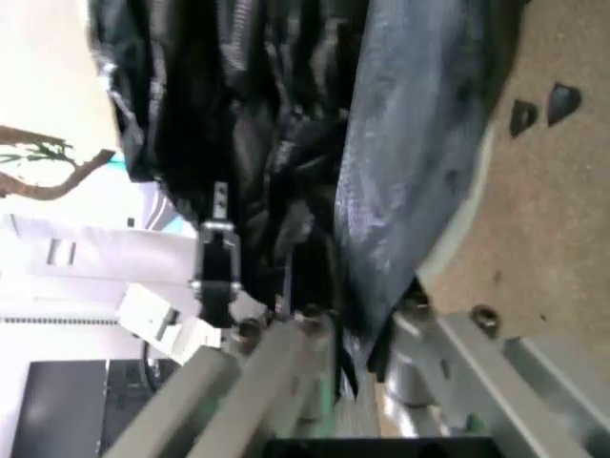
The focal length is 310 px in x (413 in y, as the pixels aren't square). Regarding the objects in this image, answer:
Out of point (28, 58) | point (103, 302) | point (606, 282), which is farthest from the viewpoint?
point (103, 302)

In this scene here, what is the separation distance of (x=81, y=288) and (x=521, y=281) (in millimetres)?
1261

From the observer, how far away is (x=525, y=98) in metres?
0.508

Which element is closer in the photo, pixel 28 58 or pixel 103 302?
pixel 28 58

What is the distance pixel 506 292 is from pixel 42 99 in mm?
858

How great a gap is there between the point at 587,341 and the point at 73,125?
902 mm

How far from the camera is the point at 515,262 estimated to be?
0.499 meters

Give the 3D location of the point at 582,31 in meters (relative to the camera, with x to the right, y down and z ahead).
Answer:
(0.409, -0.217, 0.444)

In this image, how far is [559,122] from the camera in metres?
0.461

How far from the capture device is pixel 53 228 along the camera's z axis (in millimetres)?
1069

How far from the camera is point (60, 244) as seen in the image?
1.065 meters

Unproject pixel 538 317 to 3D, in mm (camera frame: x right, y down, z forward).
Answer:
(355, 97, 458)

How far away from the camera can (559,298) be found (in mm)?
436

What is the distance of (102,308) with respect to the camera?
1071 mm

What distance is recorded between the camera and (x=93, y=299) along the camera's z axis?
3.504ft

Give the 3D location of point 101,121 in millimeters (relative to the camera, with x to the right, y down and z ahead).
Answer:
(-404, -165, 615)

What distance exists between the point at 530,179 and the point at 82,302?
128.1cm

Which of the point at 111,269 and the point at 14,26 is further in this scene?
the point at 111,269

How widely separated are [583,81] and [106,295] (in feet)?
4.333

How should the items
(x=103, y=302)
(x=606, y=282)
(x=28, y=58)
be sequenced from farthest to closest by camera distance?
(x=103, y=302) → (x=28, y=58) → (x=606, y=282)

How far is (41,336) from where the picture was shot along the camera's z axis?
3.300 ft

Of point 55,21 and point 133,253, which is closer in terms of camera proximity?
point 55,21

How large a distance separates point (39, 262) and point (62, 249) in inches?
2.72
